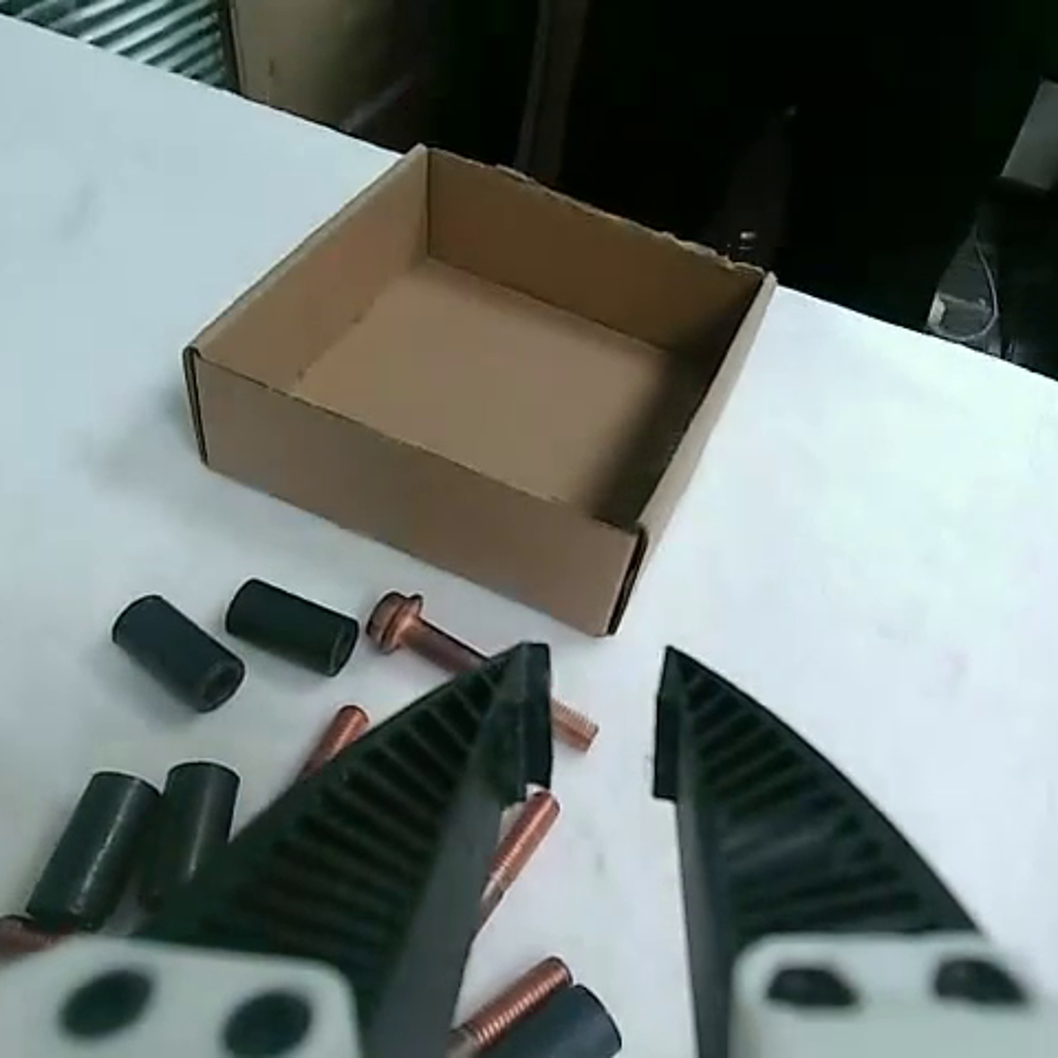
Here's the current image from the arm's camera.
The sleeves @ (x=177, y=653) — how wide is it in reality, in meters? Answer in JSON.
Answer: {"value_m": 0.018}
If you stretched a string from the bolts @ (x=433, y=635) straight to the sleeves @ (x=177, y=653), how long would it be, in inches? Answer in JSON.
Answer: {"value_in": 2.7}
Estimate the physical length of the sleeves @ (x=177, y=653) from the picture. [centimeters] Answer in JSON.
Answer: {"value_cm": 3.7}
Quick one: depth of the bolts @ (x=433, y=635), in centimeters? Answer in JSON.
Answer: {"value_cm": 29.6}
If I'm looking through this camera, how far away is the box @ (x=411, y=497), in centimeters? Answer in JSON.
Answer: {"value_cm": 30.1}
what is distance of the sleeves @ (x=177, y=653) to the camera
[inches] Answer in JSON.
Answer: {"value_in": 10.6}
